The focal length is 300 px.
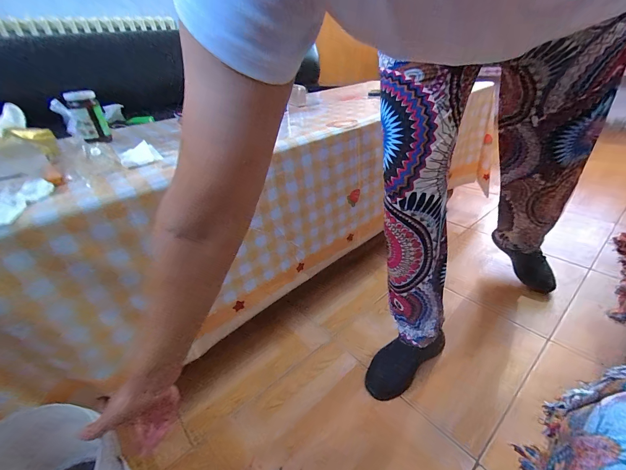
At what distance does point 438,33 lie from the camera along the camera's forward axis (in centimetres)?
22.9

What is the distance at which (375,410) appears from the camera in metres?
0.65

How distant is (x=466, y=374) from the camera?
27.70 inches

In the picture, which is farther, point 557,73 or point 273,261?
point 273,261

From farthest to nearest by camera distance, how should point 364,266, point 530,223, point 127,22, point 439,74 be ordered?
point 127,22 → point 364,266 → point 530,223 → point 439,74

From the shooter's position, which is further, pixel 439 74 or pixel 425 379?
pixel 425 379

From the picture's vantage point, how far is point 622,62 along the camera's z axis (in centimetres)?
47.1

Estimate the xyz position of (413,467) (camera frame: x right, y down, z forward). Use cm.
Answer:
(19.0, 44.0, 56.3)

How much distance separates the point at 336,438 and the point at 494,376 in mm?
390

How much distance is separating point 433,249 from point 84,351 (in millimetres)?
653

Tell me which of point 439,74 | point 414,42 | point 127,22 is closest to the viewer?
point 414,42

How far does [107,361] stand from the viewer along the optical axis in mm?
535

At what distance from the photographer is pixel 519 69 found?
49.2 cm

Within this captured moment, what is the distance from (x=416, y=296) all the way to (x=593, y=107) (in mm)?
455

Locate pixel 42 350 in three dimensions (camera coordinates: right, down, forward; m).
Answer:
(-0.424, 0.180, 0.465)

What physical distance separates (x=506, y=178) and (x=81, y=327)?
0.92 m

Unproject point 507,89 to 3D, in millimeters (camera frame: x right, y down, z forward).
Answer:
(357, -268, 547)

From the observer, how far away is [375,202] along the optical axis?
863 millimetres

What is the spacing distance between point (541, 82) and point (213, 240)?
56.9cm

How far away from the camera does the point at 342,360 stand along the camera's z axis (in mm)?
750

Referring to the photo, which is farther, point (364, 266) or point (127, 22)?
point (127, 22)

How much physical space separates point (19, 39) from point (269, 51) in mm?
1577

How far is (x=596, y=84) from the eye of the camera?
18.98 inches
